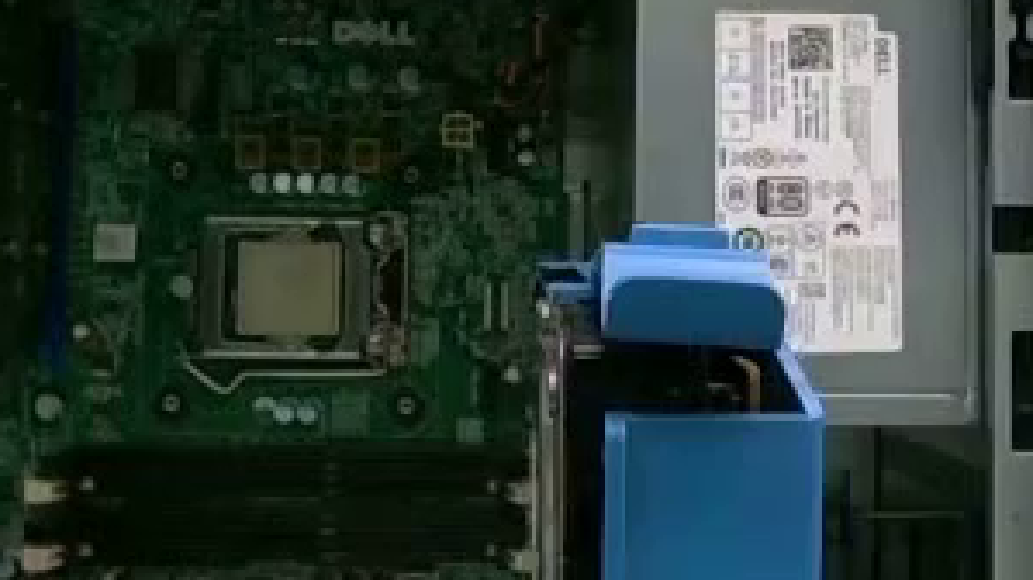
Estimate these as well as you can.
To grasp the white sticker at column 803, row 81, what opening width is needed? approximately 4.2 cm
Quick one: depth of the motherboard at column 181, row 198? approximately 43.9 cm
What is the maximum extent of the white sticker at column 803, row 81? approximately 7.6 cm
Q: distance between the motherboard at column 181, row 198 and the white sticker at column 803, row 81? approximately 22.1 cm
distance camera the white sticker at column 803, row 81 approximately 31.3 cm
